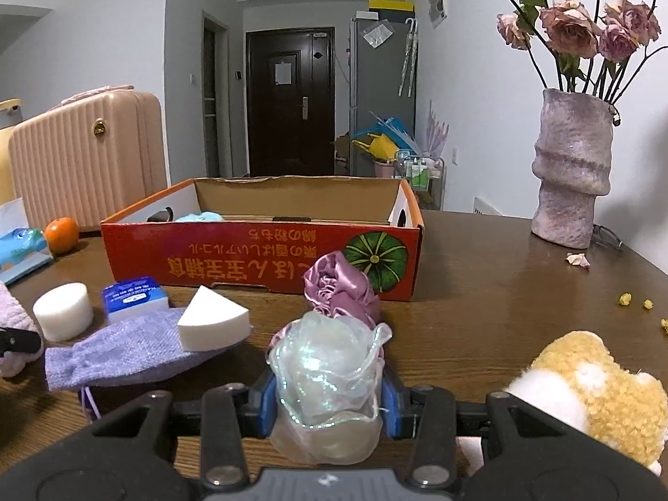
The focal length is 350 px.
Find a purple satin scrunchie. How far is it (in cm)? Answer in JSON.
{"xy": [337, 290], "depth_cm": 23.2}
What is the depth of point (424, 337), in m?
0.27
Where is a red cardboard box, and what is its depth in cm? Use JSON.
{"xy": [319, 207], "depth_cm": 50.6}
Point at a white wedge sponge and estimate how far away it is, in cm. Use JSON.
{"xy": [214, 322], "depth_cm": 19.1}
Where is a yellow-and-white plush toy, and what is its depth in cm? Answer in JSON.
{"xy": [573, 382], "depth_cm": 14.0}
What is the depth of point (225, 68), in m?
3.35
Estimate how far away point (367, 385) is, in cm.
11.3
